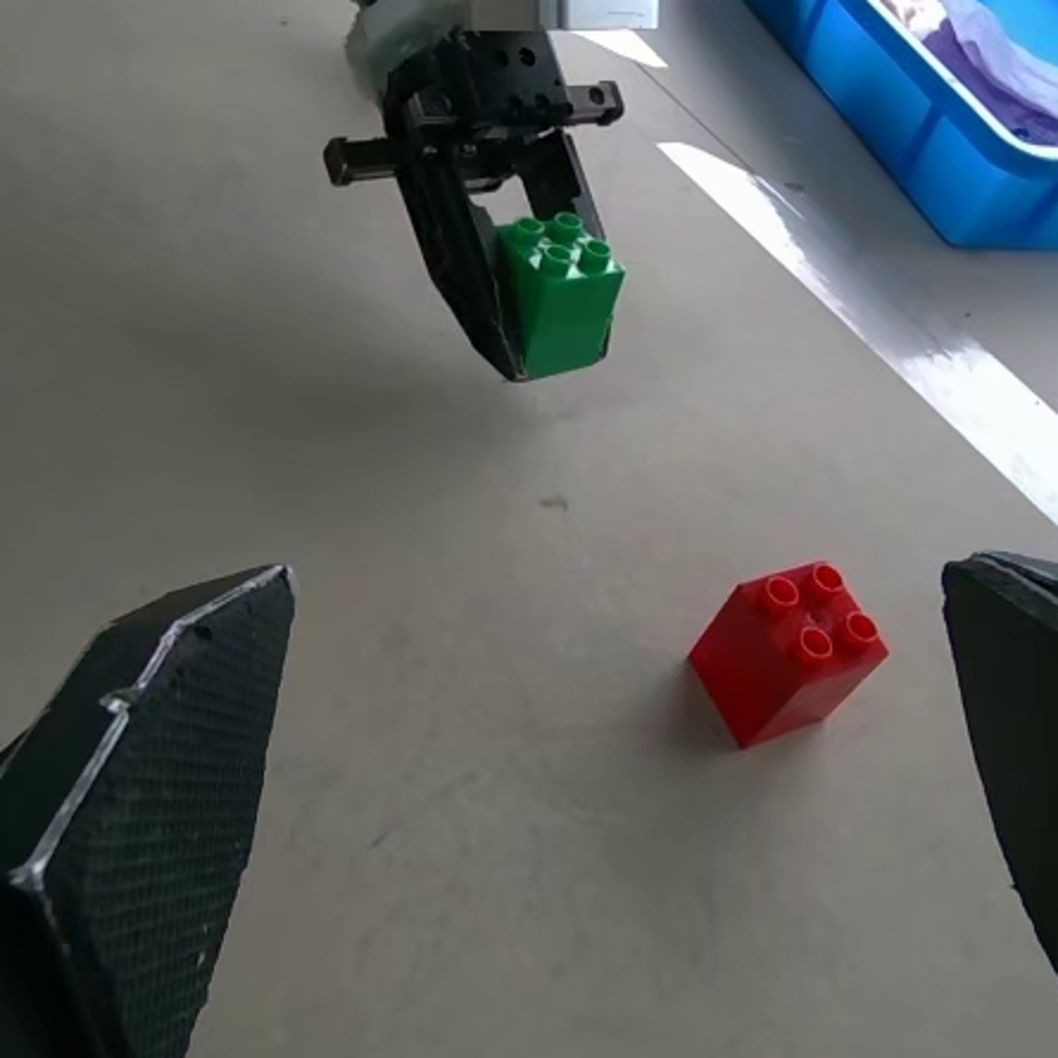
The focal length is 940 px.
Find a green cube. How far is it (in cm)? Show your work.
Position in the image: (564, 272)
Edge pixels: (554, 220), (584, 364)
Apparent size = √((584 − 554)² + (364 − 220)²) = 147 px
Physical size ≈ 4.6 cm
Distance from the camera = focal length × physical size / apparent size = 940 × 4.6 / 147 = 29.4 cm
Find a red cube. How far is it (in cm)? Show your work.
Position in the image: (790, 643)
Edge pixels: (709, 694), (859, 607)
Apparent size = √((859 − 709)² + (694 − 607)²) = 173 px
Physical size ≈ 4.5 cm
Distance from the camera = focal length × physical size / apparent size = 940 × 4.5 / 173 = 24.5 cm
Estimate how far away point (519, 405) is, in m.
0.309
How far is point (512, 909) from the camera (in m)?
0.204
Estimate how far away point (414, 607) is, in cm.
24.8
